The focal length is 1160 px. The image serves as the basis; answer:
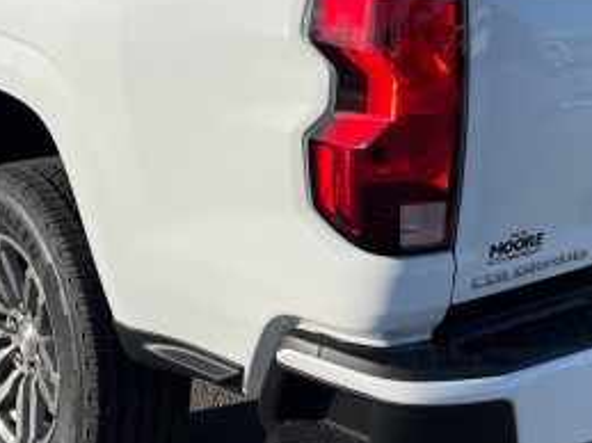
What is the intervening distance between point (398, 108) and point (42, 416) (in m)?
1.43

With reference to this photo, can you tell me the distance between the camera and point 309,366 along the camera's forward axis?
7.09 feet

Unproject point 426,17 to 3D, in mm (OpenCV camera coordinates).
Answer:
(223, -349, 1950)

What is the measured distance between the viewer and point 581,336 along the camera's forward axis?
227 centimetres

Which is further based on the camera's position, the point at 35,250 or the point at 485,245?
the point at 35,250

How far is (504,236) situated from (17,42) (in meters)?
1.24

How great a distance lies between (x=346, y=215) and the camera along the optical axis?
6.69ft

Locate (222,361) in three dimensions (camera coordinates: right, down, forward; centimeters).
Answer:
(-15, 28, 234)

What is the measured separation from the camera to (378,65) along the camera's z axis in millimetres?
1965

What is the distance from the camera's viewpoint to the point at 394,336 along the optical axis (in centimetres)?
212

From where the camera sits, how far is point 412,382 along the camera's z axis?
2.07m

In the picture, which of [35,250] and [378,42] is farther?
[35,250]

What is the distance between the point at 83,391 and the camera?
265 centimetres

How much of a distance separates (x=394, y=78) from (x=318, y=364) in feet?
1.80

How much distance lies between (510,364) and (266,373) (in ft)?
1.53

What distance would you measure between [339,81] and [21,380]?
4.68 feet

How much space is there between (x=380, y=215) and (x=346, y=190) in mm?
76

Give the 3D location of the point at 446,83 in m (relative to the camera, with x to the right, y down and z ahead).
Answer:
(0.26, -0.24, 1.99)

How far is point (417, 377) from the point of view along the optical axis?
2.08m

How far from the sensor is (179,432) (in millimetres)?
2818
